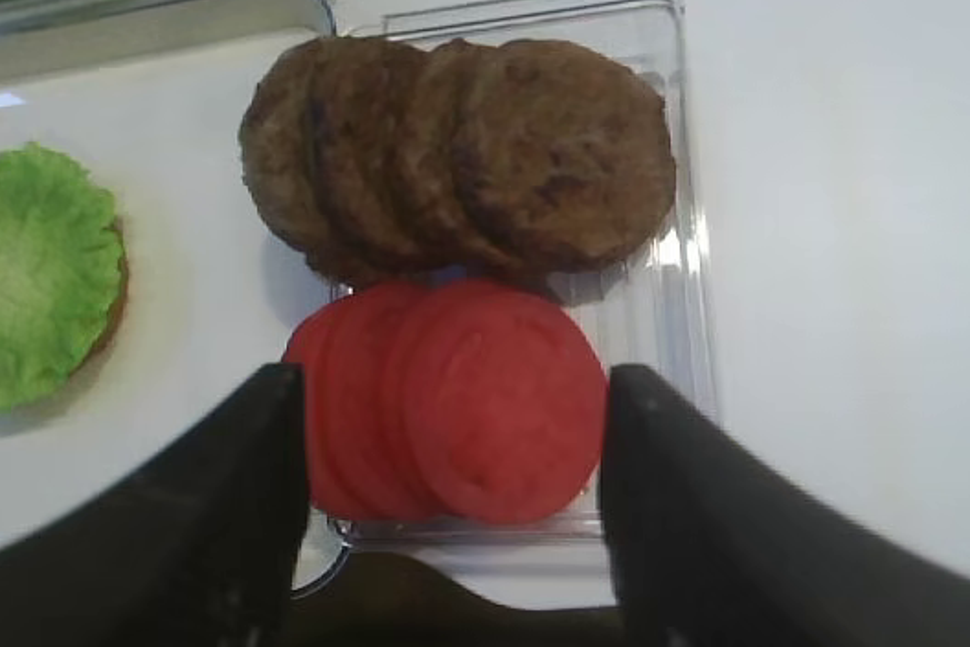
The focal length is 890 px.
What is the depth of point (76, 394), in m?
0.388
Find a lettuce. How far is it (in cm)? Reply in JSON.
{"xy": [0, 293], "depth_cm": 38.6}
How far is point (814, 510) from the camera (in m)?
0.082
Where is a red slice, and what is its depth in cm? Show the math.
Pixel: (507, 383)
Endpoints: (504, 289), (504, 522)
Apparent span = 522 - 289 = 233 px
True span ≈ 8.0 cm
Distance from the camera = focal length · true span / apparent span = 890 · 8.0 / 233 = 30.6 cm
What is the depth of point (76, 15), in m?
0.408
